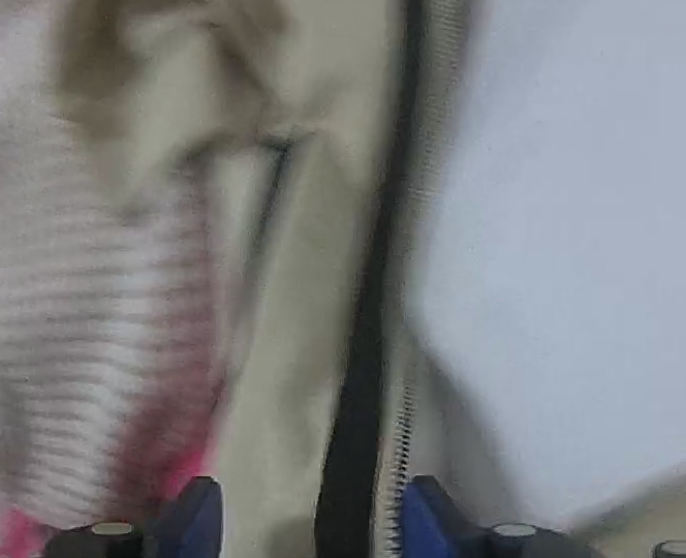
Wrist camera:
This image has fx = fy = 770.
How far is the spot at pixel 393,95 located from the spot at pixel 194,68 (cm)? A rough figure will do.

17 cm

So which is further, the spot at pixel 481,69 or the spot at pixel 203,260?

the spot at pixel 203,260

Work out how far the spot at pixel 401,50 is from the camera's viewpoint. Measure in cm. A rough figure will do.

25 cm

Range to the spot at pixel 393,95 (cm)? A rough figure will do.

25 cm

